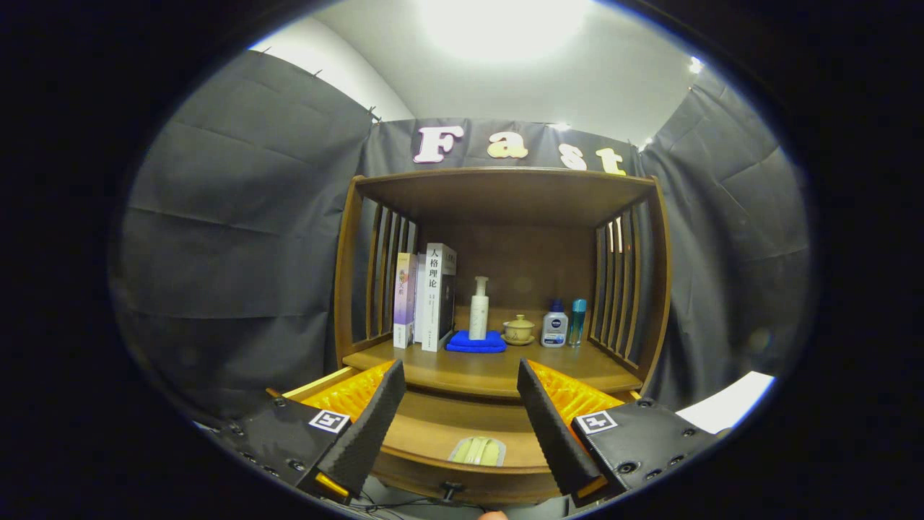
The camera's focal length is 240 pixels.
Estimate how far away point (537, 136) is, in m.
1.244
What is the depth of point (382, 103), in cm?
172.8
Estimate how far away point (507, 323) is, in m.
0.581
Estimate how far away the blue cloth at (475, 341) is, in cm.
53.2
